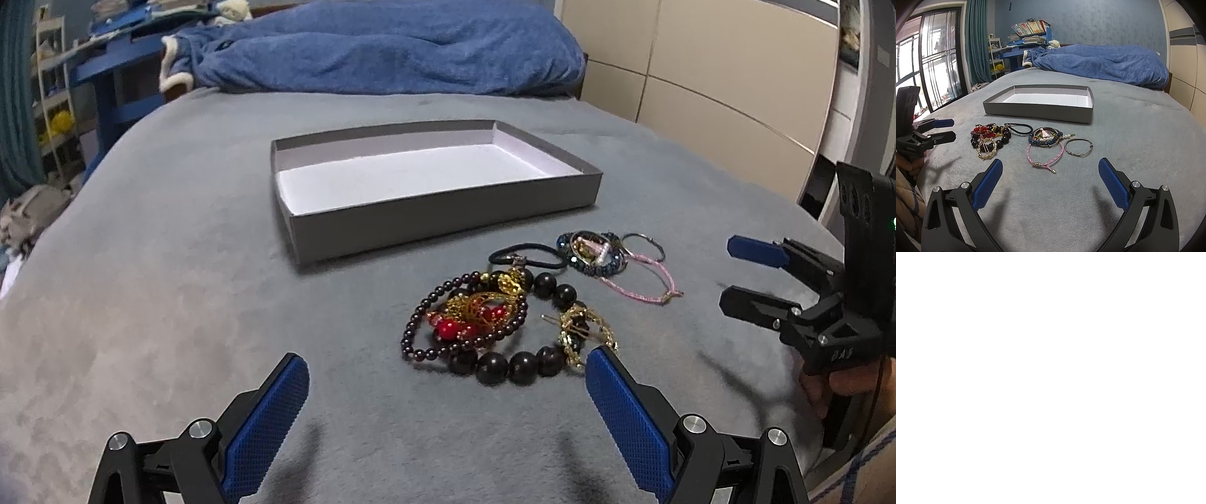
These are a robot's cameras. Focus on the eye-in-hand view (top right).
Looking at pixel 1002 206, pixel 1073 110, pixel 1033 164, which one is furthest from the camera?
pixel 1073 110

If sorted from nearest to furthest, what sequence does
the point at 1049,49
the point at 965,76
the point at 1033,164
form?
the point at 1033,164, the point at 1049,49, the point at 965,76

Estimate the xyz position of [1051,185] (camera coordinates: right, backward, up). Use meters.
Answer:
(0.002, -0.135, -0.071)

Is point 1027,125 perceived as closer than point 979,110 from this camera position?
Yes

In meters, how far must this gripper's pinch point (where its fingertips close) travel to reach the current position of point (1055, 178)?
0.034

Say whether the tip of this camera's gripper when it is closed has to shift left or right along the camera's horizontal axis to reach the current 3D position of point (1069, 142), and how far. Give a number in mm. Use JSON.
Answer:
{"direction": "right", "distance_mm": 33}

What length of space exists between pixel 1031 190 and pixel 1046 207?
1.13 inches

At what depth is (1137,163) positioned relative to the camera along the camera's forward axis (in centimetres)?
14.8

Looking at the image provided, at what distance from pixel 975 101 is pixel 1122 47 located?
136.6 cm

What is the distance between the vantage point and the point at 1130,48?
0.782m

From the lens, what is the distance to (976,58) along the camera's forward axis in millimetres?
1542

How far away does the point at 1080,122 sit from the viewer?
0.258 meters

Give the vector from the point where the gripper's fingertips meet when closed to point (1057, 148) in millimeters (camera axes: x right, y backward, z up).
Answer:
(12, -65, 1)

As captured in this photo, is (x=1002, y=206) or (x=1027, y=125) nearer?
(x=1002, y=206)

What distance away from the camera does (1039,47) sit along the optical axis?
1.266 metres

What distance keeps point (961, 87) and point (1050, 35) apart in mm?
1813

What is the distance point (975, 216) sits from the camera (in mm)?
38

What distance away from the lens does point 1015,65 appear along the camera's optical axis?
1.902m

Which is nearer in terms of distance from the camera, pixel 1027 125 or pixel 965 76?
pixel 1027 125

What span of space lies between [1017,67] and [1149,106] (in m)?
2.099

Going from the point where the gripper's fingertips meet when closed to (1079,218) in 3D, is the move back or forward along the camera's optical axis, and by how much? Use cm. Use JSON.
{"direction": "back", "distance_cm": 3.5}

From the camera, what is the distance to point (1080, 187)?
0.421 ft

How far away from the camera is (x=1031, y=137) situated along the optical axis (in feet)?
0.707

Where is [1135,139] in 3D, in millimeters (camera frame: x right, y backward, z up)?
(176, -199, -25)

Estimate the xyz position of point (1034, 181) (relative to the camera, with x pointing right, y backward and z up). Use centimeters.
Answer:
(-2.0, -13.9, -7.0)

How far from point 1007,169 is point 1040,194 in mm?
62

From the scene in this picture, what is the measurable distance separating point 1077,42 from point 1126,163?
189.8 cm
